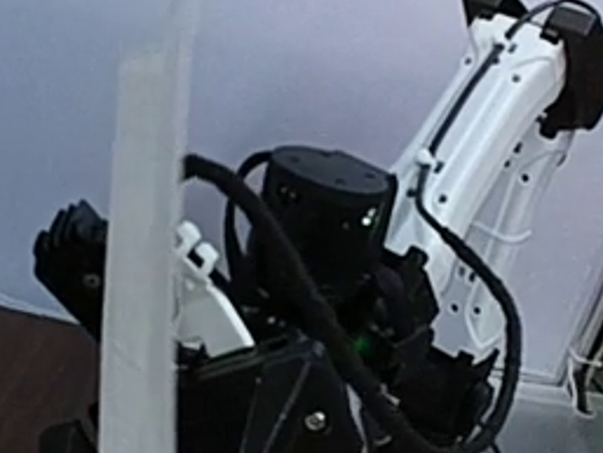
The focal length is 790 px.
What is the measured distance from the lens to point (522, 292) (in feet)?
2.89

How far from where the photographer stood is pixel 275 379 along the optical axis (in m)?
0.27

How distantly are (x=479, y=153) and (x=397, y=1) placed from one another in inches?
13.63

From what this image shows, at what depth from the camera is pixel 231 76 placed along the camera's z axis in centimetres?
77.2

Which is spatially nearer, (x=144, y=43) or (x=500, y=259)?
(x=500, y=259)

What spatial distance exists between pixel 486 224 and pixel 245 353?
33.0cm

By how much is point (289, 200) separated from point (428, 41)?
476mm

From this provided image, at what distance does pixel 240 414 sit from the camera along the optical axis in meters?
0.29

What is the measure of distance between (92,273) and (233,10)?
529mm

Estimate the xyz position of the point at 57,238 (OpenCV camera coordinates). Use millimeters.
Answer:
(-87, 5, 273)

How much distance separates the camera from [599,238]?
2.829 feet

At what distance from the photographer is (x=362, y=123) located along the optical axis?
31.37 inches

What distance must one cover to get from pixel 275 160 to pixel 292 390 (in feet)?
0.42

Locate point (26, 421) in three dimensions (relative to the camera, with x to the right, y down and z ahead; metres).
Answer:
(-0.229, 0.169, 0.630)

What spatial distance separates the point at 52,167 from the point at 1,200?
71mm

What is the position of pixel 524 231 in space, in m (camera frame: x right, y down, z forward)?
(0.170, 0.005, 0.589)

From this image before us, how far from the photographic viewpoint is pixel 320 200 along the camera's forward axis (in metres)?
0.34

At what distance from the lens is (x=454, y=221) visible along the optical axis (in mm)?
449

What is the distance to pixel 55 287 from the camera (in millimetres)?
280
